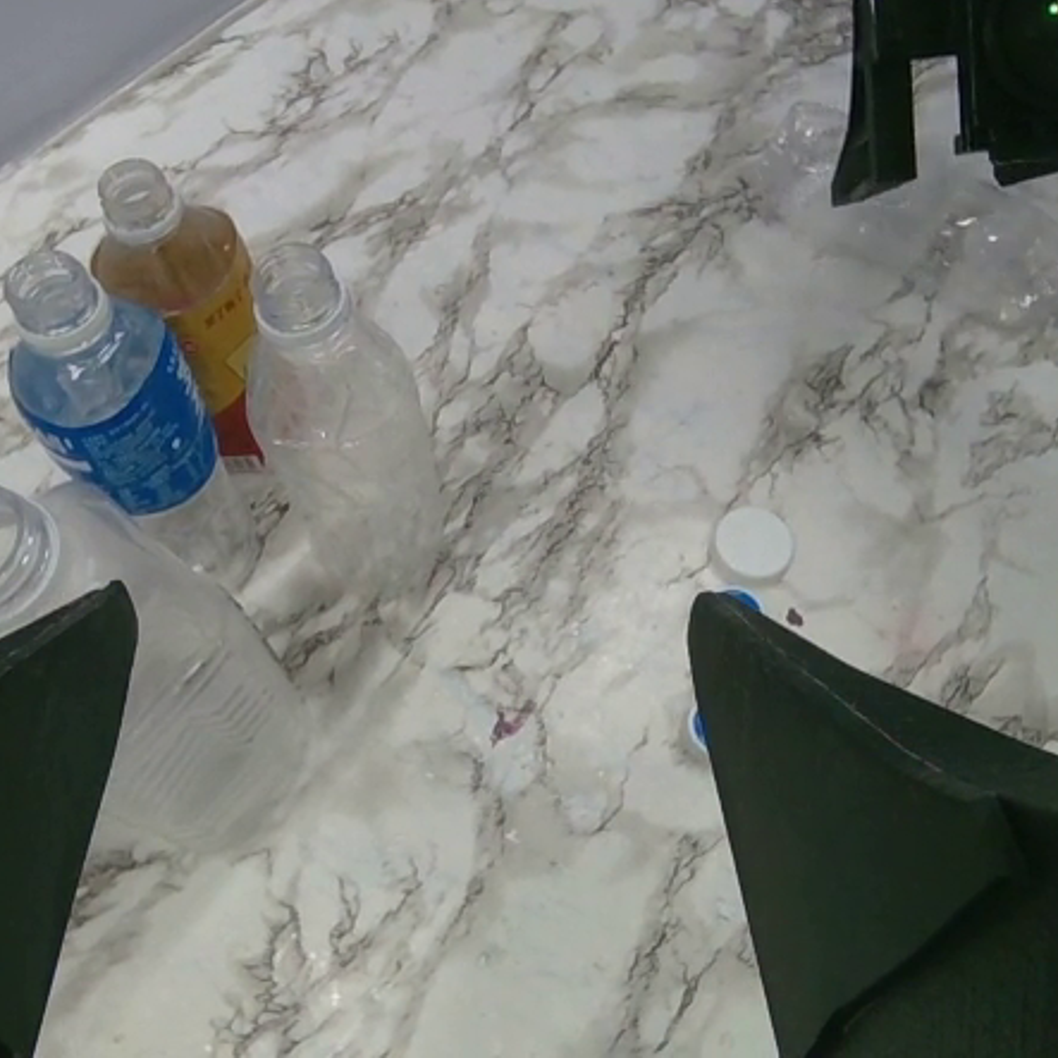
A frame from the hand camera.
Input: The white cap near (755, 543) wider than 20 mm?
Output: Yes.
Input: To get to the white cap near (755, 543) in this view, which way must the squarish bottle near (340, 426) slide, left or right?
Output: right
